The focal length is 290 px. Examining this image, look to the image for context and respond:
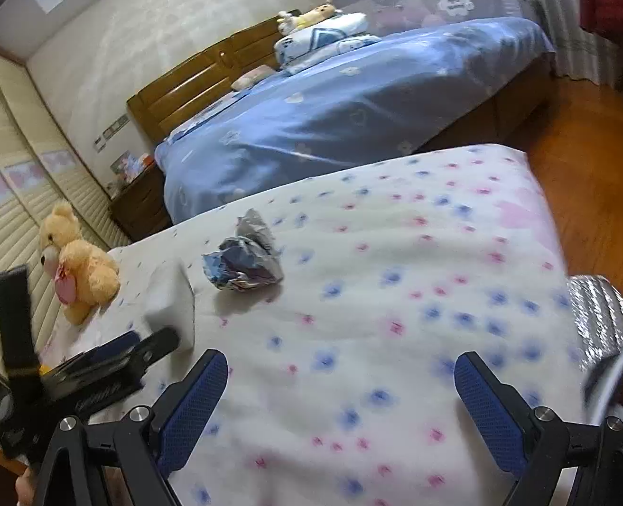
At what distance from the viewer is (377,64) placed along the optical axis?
1.811 ft

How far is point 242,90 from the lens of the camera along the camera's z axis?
1805 mm

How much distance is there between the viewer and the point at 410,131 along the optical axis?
0.583m

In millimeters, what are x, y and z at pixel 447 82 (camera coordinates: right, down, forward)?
(325, -432, 585)

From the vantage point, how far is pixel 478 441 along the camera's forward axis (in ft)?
0.279

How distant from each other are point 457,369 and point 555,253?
0.099 meters

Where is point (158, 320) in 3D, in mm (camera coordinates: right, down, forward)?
(-116, 48, 196)

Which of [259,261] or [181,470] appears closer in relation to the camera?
[181,470]

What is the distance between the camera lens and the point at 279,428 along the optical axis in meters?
0.132

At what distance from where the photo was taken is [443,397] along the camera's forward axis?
4.19 inches

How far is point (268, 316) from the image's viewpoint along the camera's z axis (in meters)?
0.193

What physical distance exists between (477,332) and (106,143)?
7.623 ft

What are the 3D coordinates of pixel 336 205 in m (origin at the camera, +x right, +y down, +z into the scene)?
(0.021, -0.041, 0.249)

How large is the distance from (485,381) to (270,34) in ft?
8.430

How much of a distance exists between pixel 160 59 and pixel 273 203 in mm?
2175

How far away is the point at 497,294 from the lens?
126mm

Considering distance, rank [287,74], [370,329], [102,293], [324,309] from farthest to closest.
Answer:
[287,74] > [102,293] > [324,309] > [370,329]

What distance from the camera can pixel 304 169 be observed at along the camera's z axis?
49.9 cm

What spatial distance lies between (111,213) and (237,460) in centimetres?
209.2

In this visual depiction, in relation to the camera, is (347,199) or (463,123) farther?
(463,123)

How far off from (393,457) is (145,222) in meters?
2.069

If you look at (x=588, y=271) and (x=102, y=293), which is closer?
(x=102, y=293)

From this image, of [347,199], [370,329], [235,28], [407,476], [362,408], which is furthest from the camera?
[235,28]
